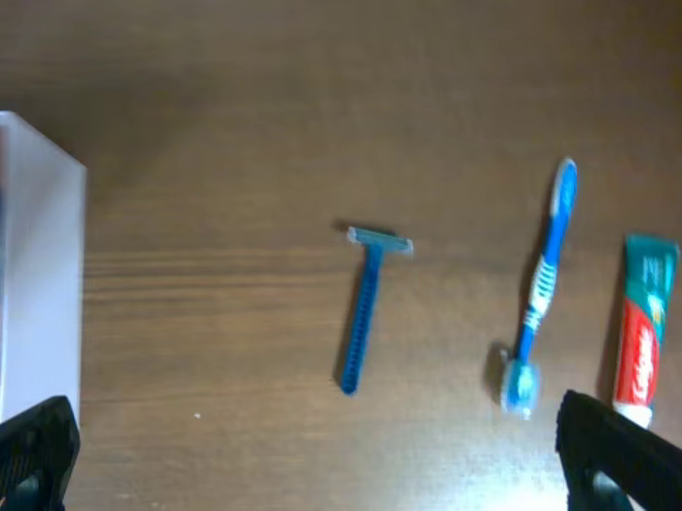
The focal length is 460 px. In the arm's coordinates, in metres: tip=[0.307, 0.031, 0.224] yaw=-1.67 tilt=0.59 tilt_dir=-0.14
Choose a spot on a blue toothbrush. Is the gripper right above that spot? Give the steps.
Blue toothbrush: pixel (520, 389)
Spot straight below the gripper: (292, 356)
Gap right in the picture ≈ 0.152 m
Gap up in the picture ≈ -0.020 m
Picture right, in the arm's axes = (cos(yaw), sin(yaw)) = (cos(-1.67), sin(-1.67)) = (-0.099, -0.995)
Picture up, in the arm's axes = (-sin(yaw), cos(yaw)) = (0.995, -0.099)
Move = gap right × picture right + gap up × picture up = 0.152 × (-0.099, -0.995) + (-0.020) × (0.995, -0.099) = (-0.035, -0.149) m
Goal = tip + move = (0.307, 0.031) + (-0.035, -0.149) = (0.272, -0.118) m
Distance to move = √((-0.035)² + (-0.149)²) = 0.153 m
Lined up (within 0.02 m)? 0.153 ≥ 0.02, so no
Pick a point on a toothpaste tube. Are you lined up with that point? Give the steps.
Toothpaste tube: pixel (652, 253)
Spot straight below the gripper: (292, 356)
Gap right in the picture ≈ 0.263 m
Gap up in the picture ≈ 0.075 m
Picture right, in the arm's axes = (cos(yaw), sin(yaw)) = (cos(-1.67), sin(-1.67)) = (-0.099, -0.995)
Picture up, in the arm's axes = (-sin(yaw), cos(yaw)) = (0.995, -0.099)
Move = gap right × picture right + gap up × picture up = 0.263 × (-0.099, -0.995) + 0.075 × (0.995, -0.099) = (0.049, -0.269) m
Goal = tip + move = (0.307, 0.031) + (0.049, -0.269) = (0.356, -0.238) m
Distance to move = √(0.049² + (-0.269)²) = 0.273 m
Lined up (within 0.02 m)? 0.273 ≥ 0.02, so no
